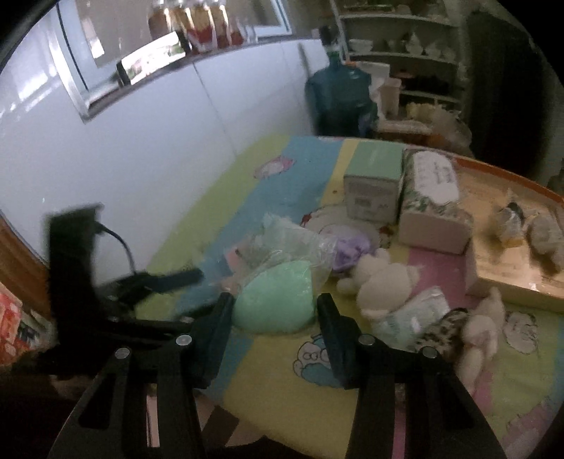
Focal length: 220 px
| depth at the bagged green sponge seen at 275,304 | 102mm |
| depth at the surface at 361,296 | 172mm |
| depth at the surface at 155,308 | 266mm |
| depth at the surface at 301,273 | 106mm |
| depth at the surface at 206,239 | 325mm |
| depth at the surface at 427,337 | 112mm |
